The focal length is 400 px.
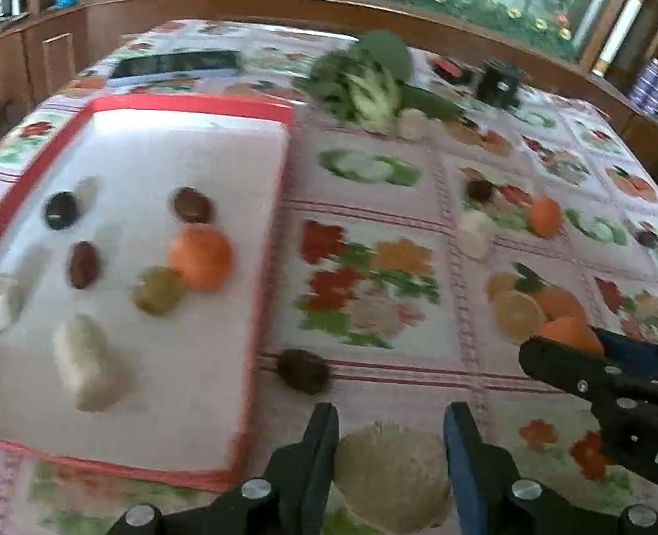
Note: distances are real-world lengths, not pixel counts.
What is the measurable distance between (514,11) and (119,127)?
1.356m

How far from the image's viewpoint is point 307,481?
76 mm

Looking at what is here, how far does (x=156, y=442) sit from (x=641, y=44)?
74.41 inches

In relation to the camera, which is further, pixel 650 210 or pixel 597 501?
pixel 650 210

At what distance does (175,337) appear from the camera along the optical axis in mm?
192

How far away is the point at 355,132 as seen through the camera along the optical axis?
1.181 ft

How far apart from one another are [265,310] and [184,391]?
2.50 inches

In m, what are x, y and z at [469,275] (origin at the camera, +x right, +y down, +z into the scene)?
(0.095, 0.005, 0.256)

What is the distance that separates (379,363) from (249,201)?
5.66 inches

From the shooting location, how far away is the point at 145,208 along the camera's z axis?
0.252m

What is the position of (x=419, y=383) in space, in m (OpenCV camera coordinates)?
(0.047, 0.061, 0.196)

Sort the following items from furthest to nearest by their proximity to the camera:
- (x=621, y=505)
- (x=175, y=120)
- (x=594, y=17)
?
(x=594, y=17) > (x=175, y=120) > (x=621, y=505)

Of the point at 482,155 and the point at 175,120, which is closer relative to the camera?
the point at 175,120

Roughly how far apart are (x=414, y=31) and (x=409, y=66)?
84.3 centimetres

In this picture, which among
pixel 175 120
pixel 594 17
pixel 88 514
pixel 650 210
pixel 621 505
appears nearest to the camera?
pixel 88 514

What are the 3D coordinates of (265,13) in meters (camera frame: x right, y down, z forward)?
(-0.230, -0.809, 1.062)

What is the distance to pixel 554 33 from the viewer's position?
1.082m

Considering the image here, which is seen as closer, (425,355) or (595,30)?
(425,355)

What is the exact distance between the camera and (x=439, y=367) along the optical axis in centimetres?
20.5

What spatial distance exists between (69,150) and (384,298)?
0.971 feet

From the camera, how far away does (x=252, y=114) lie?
32.6 cm

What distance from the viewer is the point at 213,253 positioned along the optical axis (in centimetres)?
19.9

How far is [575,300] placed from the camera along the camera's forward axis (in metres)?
0.259
